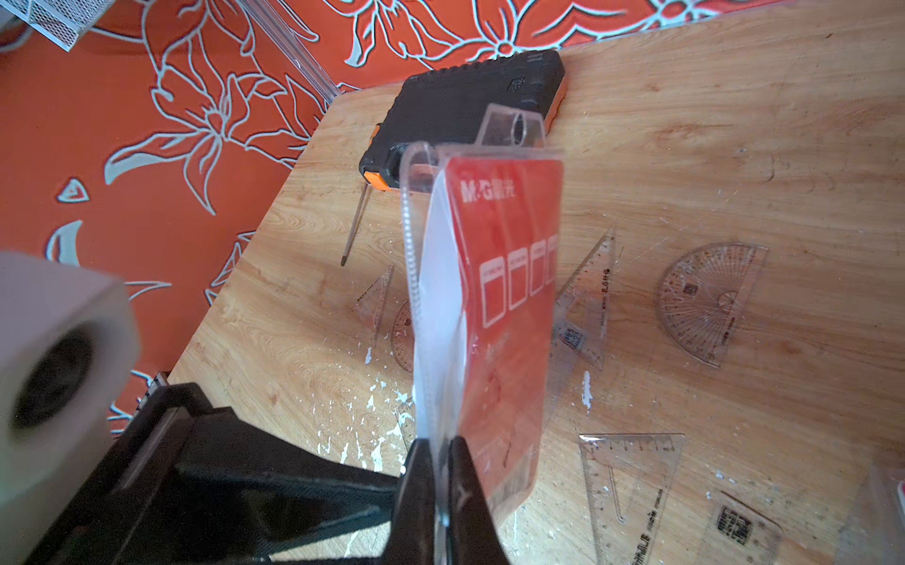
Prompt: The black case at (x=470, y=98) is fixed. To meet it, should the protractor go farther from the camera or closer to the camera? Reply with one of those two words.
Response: Farther

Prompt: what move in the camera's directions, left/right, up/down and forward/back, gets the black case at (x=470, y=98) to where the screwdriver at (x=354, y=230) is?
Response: Left by 18.5 cm / down by 15.0 cm / forward by 10.6 cm

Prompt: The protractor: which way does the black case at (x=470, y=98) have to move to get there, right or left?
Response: Right

